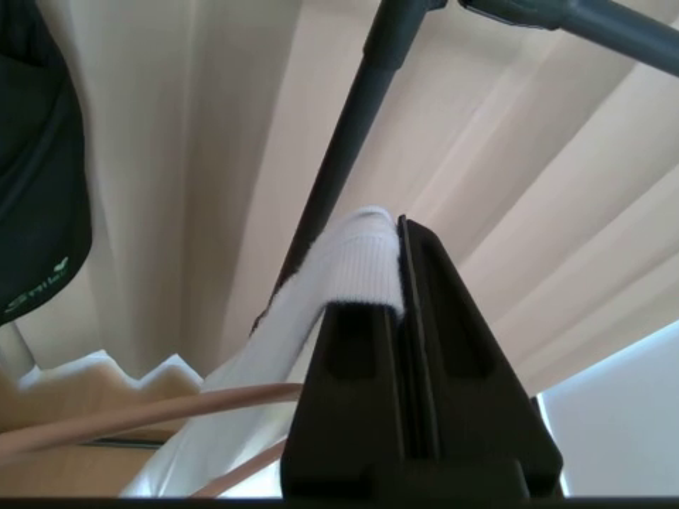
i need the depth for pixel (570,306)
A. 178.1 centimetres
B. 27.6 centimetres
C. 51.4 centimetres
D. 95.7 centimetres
D

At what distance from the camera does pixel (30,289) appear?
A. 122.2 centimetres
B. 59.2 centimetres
B

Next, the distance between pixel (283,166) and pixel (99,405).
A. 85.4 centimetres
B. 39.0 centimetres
A

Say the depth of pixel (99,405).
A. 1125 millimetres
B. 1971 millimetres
A

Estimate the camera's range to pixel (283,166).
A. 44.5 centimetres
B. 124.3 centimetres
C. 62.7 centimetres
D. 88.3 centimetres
C

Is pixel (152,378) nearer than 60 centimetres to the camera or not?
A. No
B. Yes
A

